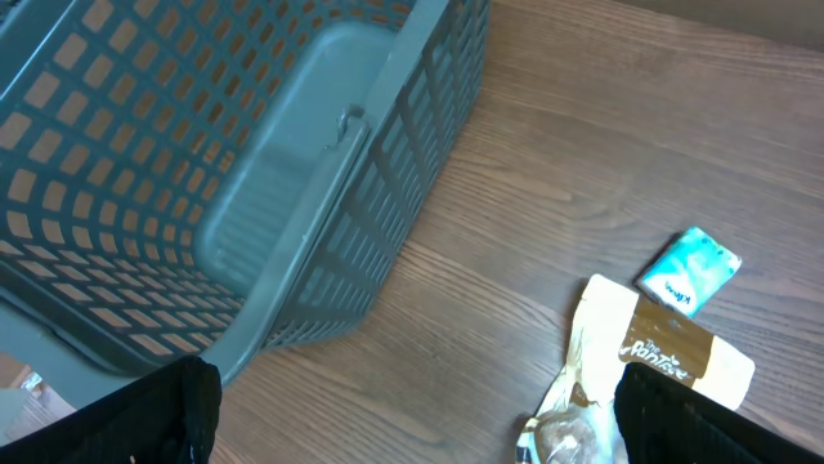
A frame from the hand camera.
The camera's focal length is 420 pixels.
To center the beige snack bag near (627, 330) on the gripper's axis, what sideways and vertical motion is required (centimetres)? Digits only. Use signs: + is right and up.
+18.5, -16.1
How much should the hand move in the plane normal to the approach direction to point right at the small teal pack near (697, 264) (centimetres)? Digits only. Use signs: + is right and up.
+25.8, -12.0
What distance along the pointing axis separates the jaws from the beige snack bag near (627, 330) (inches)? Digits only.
8.5
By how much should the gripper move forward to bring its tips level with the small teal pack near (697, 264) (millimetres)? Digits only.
256
